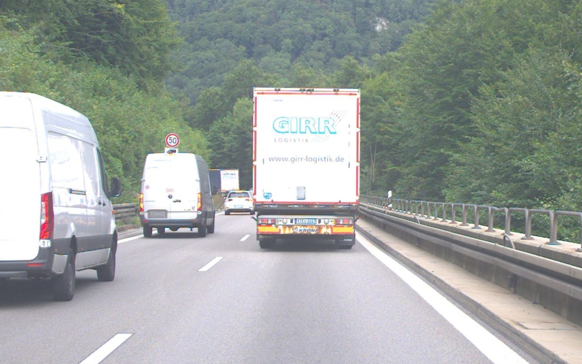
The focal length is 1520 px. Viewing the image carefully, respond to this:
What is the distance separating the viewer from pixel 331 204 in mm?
35438

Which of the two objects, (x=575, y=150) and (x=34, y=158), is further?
(x=575, y=150)

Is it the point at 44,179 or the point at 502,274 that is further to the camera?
the point at 502,274

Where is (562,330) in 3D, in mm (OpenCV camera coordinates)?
(2693, 1465, 14968)

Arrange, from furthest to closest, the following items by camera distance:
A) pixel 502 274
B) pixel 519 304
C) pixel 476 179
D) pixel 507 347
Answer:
1. pixel 476 179
2. pixel 502 274
3. pixel 519 304
4. pixel 507 347

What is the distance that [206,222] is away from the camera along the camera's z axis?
45.7 m

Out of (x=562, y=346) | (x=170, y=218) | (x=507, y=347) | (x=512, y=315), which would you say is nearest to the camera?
(x=562, y=346)

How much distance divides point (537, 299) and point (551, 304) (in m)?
1.01

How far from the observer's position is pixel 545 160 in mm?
52173

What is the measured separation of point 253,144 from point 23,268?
18451 millimetres

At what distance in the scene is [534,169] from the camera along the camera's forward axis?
56.0m

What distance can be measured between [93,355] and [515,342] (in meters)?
4.28

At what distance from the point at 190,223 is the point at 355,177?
11.7 metres

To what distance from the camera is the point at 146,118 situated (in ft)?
238

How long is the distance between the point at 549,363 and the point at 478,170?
61507mm

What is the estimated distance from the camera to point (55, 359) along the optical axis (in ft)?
43.8

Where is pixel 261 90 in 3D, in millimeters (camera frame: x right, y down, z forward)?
(-687, -2115, 35390)

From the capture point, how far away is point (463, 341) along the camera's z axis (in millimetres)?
15196

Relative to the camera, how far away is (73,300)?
63.7ft

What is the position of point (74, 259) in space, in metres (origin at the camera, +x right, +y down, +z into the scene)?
(-2.73, 0.97, 19.21)

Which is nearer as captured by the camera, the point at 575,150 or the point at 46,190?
the point at 46,190

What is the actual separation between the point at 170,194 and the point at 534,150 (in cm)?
1499

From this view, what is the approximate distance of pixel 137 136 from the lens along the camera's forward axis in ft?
211
